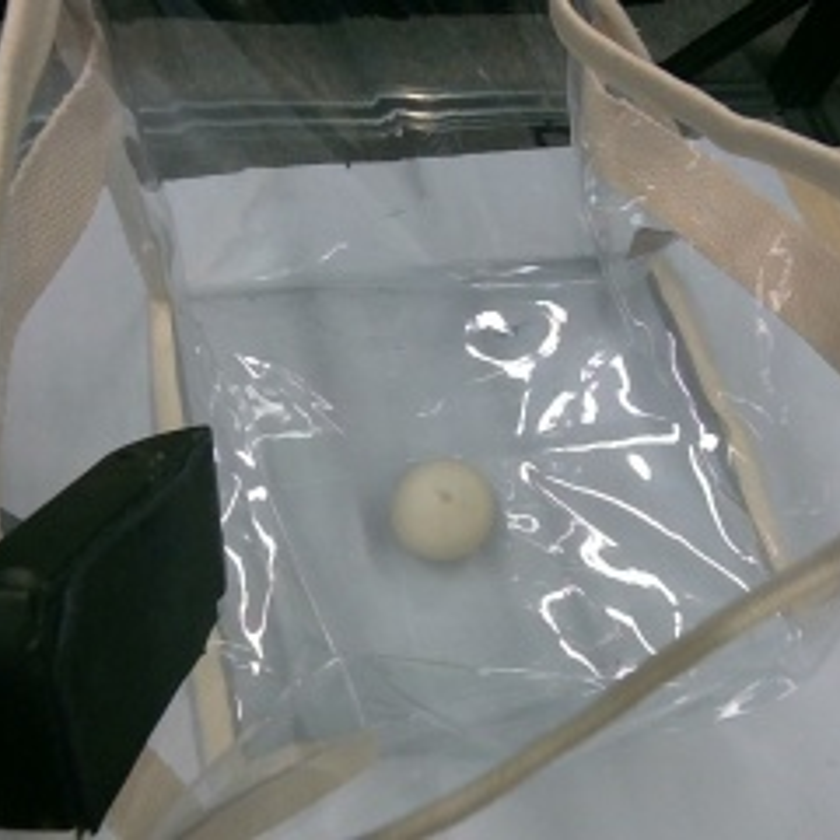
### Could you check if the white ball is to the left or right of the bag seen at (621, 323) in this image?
left

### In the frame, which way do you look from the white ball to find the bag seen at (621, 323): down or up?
up

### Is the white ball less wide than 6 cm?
Yes

